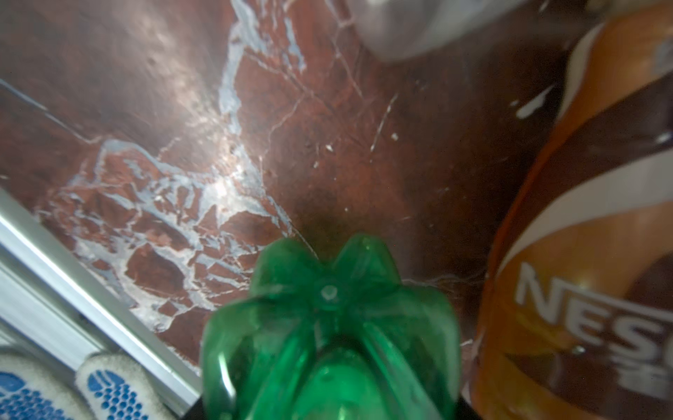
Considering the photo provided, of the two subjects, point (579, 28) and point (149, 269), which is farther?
point (149, 269)

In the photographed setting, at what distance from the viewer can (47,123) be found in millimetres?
74

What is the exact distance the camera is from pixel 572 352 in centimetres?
6.2

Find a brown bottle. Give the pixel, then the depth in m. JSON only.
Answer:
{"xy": [583, 254], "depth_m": 0.059}

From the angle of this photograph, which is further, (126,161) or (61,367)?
(61,367)

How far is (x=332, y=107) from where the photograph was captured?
7.9 centimetres

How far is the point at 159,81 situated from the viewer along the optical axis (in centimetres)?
7.2

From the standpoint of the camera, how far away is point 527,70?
7.8 centimetres

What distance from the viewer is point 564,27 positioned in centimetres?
7.4

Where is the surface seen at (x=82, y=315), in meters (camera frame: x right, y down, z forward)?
(-0.108, 0.043, 0.104)

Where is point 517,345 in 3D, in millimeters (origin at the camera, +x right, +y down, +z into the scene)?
(59, 39, 73)

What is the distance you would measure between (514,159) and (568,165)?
0.086ft

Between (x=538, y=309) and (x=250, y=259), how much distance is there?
0.321 feet

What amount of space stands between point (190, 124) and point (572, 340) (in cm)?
12.4

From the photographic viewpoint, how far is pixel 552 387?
0.067 metres

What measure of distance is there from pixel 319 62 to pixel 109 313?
5.13 inches

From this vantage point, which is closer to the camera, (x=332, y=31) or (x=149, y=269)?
(x=332, y=31)

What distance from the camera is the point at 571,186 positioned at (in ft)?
0.207
